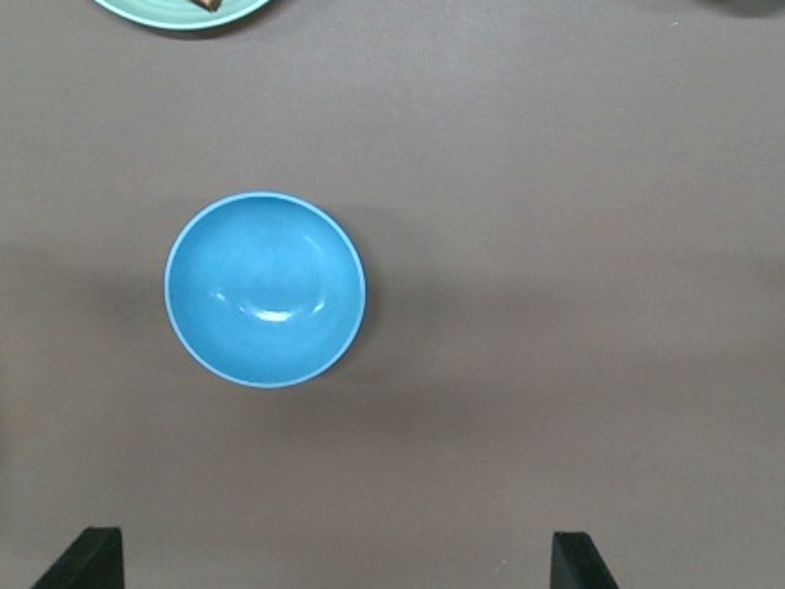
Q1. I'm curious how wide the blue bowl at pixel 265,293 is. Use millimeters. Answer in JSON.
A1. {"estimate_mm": 138}

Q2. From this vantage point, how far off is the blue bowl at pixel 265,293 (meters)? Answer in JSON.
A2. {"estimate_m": 0.535}

